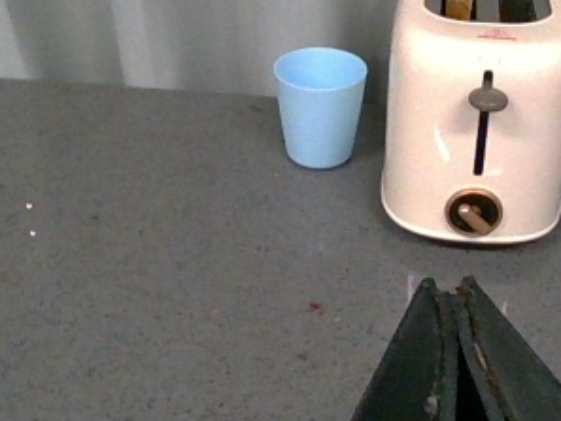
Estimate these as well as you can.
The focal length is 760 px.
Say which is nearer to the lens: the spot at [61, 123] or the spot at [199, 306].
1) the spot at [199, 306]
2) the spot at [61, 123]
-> 1
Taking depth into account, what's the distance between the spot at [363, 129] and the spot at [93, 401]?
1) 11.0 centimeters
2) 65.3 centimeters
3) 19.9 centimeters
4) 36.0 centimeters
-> 4
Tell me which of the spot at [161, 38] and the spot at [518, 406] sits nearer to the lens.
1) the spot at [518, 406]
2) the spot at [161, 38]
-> 1
